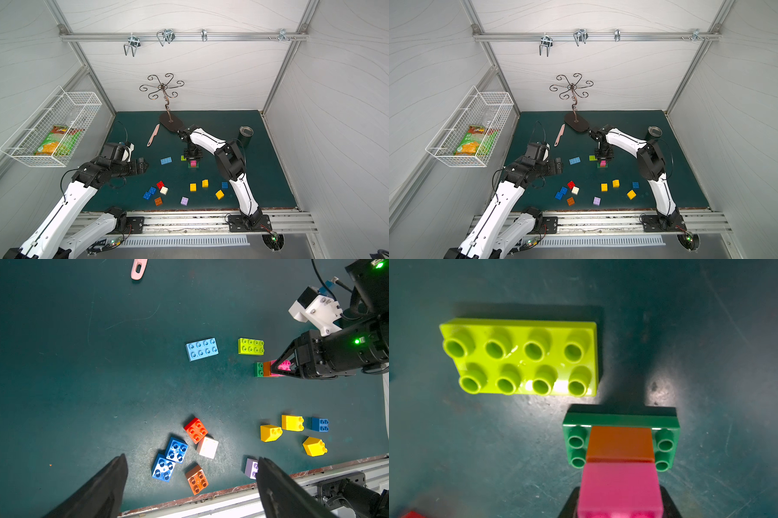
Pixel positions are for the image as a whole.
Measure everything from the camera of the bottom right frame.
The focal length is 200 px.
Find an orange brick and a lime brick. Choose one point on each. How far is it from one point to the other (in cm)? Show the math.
Orange brick: at (619, 442), depth ≈ 9.8 cm
Lime brick: at (519, 356), depth ≈ 8.8 cm
Difference in the image plane ≈ 5.9 cm
Depth difference = 9.8 − 8.8 = 1.0 cm
Distance = √(difference in the image plane² + depth difference²) = √(5.9² + 1.0²) = 6.0 cm
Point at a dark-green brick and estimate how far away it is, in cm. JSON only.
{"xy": [621, 419], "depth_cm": 11.0}
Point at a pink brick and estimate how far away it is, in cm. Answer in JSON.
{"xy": [619, 494], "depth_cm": 7.9}
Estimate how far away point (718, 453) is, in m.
0.129
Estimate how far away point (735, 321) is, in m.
0.088
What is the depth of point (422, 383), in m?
0.111
